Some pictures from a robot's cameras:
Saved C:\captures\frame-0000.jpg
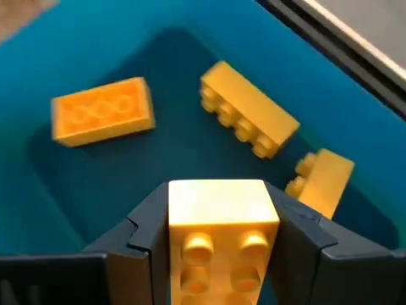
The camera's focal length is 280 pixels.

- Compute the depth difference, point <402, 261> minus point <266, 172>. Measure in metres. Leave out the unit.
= -0.155
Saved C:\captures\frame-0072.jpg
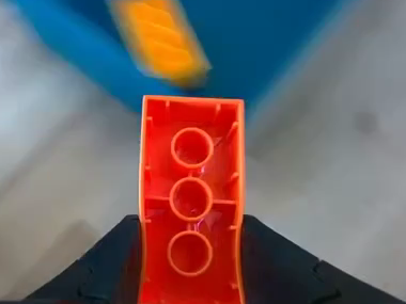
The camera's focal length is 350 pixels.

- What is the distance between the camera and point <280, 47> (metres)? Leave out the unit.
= 0.250
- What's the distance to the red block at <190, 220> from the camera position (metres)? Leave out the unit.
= 0.097
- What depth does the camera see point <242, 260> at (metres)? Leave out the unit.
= 0.095
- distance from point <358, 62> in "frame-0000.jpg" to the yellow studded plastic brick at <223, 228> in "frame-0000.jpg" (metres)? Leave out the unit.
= 0.184
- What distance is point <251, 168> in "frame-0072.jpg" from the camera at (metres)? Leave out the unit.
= 0.214
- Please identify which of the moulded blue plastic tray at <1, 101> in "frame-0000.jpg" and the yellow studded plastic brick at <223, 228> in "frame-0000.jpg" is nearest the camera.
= yellow studded plastic brick
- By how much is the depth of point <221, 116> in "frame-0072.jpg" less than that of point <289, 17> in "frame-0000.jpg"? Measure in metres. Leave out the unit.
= 0.104
